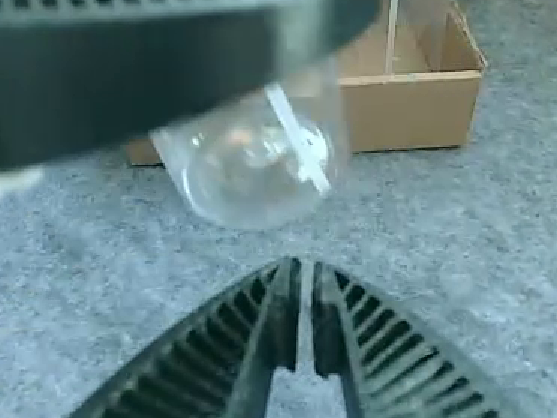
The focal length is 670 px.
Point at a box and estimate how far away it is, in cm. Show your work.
Position in the image: (414, 108)
Endpoints: (406, 32), (425, 148)
Size in pixels = sqrt((425 - 406)^2 + (148 - 32)^2) = 118 px
Physical size: about 5.6 cm
Distance = focal length * physical size / size in pixels = 670 * 5.6 / 118 = 31.8 cm
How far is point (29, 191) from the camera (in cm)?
27.7
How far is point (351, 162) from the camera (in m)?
0.301
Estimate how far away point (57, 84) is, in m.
0.080
